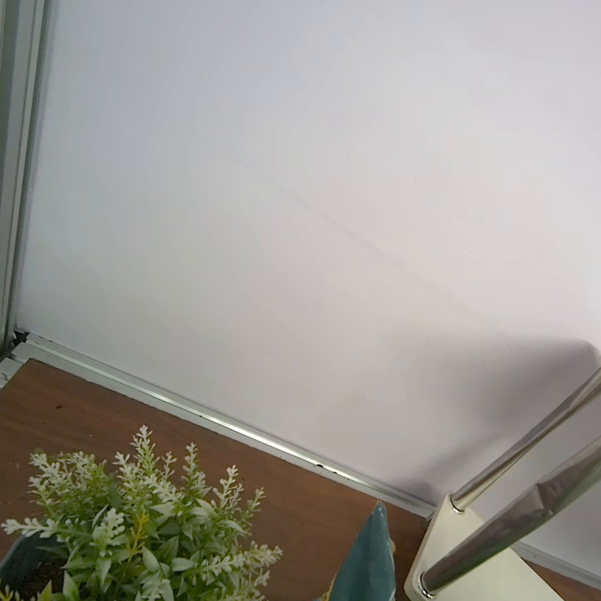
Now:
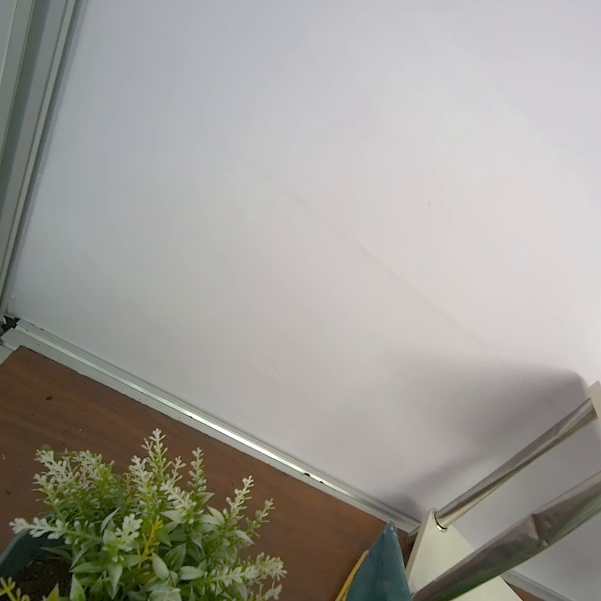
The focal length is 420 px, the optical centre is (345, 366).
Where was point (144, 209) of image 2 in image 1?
[133, 214]
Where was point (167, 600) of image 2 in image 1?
[156, 591]
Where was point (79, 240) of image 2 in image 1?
[75, 250]
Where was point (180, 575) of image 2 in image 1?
[172, 567]
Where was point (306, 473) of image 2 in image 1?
[318, 464]
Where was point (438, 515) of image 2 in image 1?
[454, 498]
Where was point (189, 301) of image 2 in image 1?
[186, 302]
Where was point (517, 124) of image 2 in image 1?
[499, 88]
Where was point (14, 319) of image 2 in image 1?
[24, 334]
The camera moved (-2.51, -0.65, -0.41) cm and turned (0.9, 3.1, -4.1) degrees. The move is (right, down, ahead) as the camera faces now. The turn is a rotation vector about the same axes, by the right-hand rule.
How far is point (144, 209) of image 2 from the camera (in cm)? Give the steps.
Same point in image 1: (133, 214)
Lens distortion: small, but non-square pixels can throw off triangulation
Estimated depth ≈ 40.3 cm
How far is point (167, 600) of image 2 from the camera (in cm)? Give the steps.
Same point in image 1: (156, 591)
Lens distortion: small, but non-square pixels can throw off triangulation
Estimated depth ≈ 20.5 cm
